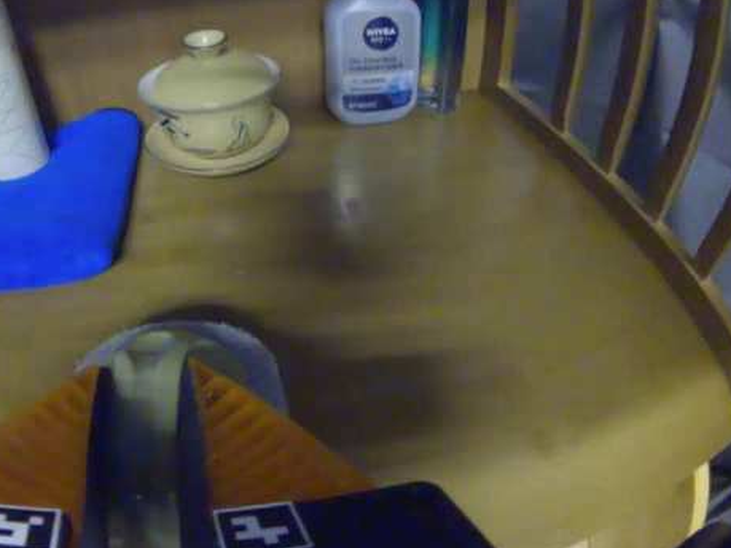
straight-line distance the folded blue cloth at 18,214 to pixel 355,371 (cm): 18.5
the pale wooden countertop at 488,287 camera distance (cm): 23.4
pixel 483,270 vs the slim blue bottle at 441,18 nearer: pixel 483,270
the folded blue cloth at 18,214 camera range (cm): 21.1
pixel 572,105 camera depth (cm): 28.5
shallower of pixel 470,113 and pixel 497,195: pixel 497,195
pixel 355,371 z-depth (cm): 19.8
